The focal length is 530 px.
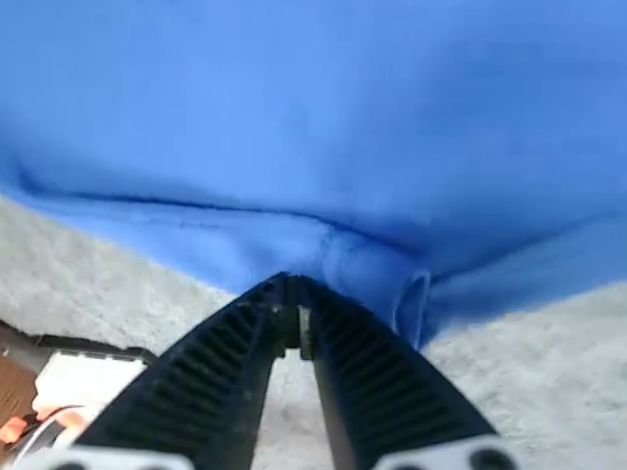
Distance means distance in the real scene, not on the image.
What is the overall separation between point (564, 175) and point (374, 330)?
54 mm

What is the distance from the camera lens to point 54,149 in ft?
0.507

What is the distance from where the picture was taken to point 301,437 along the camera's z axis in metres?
0.258

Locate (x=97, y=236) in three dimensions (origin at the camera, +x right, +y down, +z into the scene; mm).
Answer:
(-72, 1, 182)

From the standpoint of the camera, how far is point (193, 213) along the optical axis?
5.90 inches

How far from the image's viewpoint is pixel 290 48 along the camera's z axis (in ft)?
0.367

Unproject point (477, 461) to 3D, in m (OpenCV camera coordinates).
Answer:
(0.024, 0.033, 0.078)

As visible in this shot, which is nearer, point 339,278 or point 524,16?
point 524,16

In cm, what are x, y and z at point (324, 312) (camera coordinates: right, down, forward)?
(0.3, 1.8, 12.2)

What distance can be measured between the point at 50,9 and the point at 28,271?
0.399 feet

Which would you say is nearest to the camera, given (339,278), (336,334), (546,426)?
(336,334)

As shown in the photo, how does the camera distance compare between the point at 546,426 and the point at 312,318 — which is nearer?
the point at 312,318

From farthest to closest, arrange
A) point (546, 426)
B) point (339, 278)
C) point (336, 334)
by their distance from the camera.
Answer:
1. point (546, 426)
2. point (339, 278)
3. point (336, 334)

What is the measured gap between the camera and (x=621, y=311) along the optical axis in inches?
5.55

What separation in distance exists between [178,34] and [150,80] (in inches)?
0.64

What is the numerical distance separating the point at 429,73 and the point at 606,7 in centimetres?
3.3

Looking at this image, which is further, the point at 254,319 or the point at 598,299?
the point at 598,299

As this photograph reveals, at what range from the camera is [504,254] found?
0.130 m

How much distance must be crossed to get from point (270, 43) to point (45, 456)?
0.085 metres

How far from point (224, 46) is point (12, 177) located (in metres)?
0.092

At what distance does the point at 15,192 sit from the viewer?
0.560 feet

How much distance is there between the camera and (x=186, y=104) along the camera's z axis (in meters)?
0.130

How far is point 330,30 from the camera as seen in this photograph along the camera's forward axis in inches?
4.20
